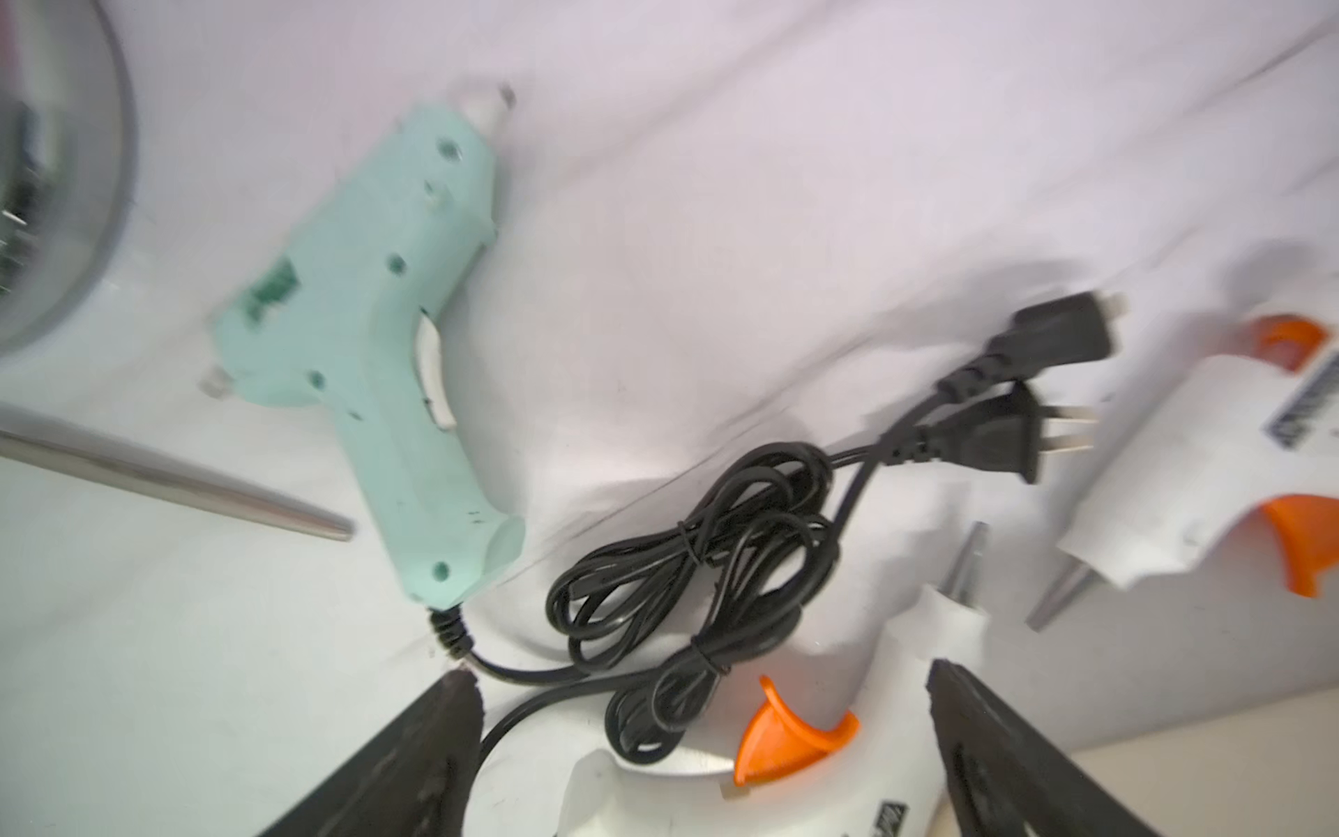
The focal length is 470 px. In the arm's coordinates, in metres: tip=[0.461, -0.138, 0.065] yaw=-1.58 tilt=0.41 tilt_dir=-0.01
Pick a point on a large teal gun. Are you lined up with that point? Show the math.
Large teal gun: pixel (328, 335)
Going straight down, the gripper lands at: (688, 580)
Error right in the image ~ -0.101 m
Error up in the image ~ 0.070 m
Image right, in the arm's axes = (cos(yaw), sin(yaw)) = (cos(-1.58), sin(-1.58)) = (-0.009, -1.000)
Image up, in the arm's axes = (-sin(yaw), cos(yaw)) = (1.000, -0.009)
Move = error right * image right + error up * image up = -0.101 * (-0.009, -1.000) + 0.070 * (1.000, -0.009) = (0.071, 0.100) m
Target = tip + move = (0.461, -0.138) + (0.071, 0.100) = (0.532, -0.038) m
Distance to move = sqrt(0.071**2 + 0.100**2) = 0.123 m
Lined up (within 0.02 m)? 0.123 >= 0.02, so no
